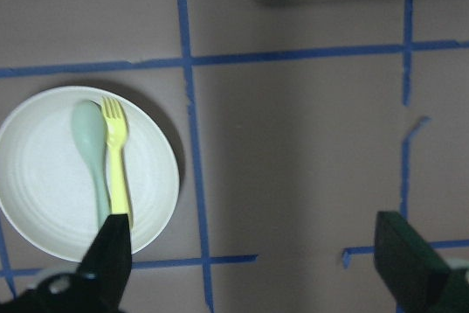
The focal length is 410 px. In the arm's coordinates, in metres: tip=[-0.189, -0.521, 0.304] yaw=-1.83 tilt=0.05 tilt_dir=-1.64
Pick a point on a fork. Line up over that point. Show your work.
Fork: pixel (113, 112)
Spot straight below the gripper: (224, 101)
Offset right in the picture ≈ -0.120 m
Offset up in the picture ≈ -0.007 m
Picture right, in the arm's axes = (cos(yaw), sin(yaw)) = (cos(-1.83), sin(-1.83)) = (-0.256, -0.967)
Picture up, in the arm's axes = (-sin(yaw), cos(yaw)) = (0.967, -0.256)
Move = offset right × picture right + offset up × picture up = -0.120 × (-0.256, -0.967) + (-0.007) × (0.967, -0.256) = (0.024, 0.118) m
Target = tip + move = (-0.189, -0.521) + (0.024, 0.118) = (-0.165, -0.403) m
Distance to move = √(0.024² + 0.118²) = 0.120 m
Already lined up (within 0.02 m)? 0.120 ≥ 0.02, so no
